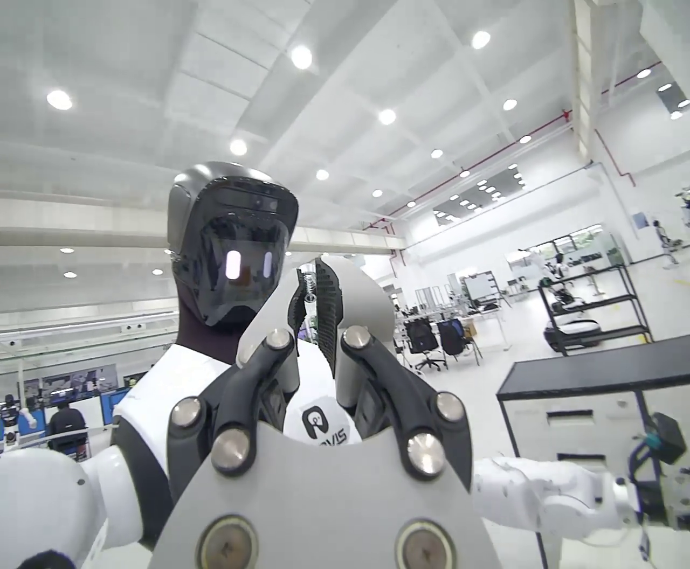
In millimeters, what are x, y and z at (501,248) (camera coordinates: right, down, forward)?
(4231, -667, 6184)

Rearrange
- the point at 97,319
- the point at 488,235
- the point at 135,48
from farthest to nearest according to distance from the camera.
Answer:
the point at 488,235 > the point at 97,319 > the point at 135,48

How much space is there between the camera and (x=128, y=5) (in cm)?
211.9

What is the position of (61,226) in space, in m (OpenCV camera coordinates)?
(-3.883, -0.724, 3.590)

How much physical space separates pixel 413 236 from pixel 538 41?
4.85 m

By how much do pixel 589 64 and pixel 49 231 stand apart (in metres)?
8.13

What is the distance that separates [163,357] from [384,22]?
402.9cm

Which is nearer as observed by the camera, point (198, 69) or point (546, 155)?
point (198, 69)

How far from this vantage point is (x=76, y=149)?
3255 millimetres

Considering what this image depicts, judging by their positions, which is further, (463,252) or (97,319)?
(463,252)

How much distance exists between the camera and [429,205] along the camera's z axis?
7.24 m

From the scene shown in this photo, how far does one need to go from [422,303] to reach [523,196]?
3635 mm

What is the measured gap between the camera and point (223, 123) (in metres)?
3.57

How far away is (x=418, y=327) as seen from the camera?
15.132 feet

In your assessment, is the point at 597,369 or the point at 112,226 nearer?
the point at 597,369

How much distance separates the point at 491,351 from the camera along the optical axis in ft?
15.10

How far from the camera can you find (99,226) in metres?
3.94

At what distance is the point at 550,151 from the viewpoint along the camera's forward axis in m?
5.73

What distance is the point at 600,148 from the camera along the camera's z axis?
4783mm

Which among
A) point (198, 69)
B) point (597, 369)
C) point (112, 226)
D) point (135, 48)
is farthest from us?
point (112, 226)

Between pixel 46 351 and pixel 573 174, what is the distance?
12.01 m

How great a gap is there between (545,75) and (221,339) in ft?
20.46

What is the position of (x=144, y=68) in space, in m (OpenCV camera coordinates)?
(-2.023, -2.271, 2.675)
